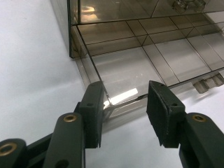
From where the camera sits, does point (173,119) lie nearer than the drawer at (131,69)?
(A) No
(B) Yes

B

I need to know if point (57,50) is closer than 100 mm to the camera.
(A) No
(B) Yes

A

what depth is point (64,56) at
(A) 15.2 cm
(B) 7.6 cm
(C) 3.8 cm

A

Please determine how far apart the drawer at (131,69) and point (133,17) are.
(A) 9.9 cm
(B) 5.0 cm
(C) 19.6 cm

B

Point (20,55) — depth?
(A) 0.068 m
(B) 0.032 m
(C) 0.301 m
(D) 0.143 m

D

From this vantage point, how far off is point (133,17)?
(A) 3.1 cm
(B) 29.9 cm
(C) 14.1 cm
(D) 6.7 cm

C

